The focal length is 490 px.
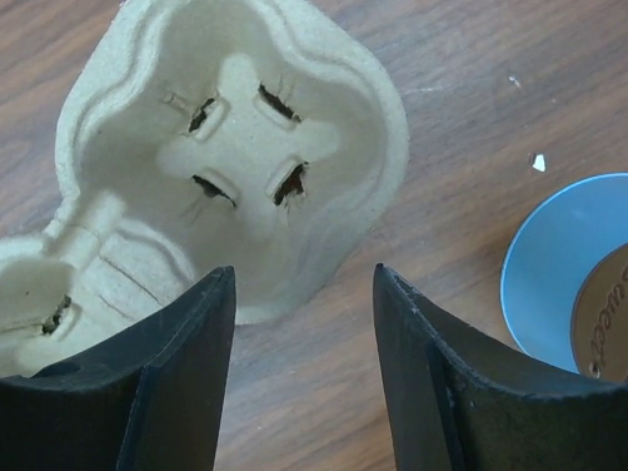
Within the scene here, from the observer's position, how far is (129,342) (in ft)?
0.291

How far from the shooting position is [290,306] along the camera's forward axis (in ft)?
0.551

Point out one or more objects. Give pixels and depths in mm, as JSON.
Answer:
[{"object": "cardboard cup carrier", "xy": [229, 149], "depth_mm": 200}]

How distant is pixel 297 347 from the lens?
0.251 meters

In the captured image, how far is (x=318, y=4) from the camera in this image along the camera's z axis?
215 mm

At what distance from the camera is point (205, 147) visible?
0.655 feet

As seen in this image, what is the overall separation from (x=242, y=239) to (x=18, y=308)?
0.090 m

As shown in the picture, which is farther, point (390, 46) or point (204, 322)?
point (390, 46)

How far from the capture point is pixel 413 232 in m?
0.238

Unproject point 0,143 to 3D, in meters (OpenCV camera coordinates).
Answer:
(-0.149, -0.044, 0.228)

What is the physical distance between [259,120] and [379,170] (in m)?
0.063

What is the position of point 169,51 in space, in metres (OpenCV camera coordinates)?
(-0.048, -0.061, 0.160)

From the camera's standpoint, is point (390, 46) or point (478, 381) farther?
point (390, 46)

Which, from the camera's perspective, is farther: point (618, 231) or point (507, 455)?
point (618, 231)

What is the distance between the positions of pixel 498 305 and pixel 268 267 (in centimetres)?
12.9

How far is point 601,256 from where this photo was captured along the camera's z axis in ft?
0.572

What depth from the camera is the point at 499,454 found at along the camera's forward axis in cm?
5.8

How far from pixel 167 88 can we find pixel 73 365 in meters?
0.115
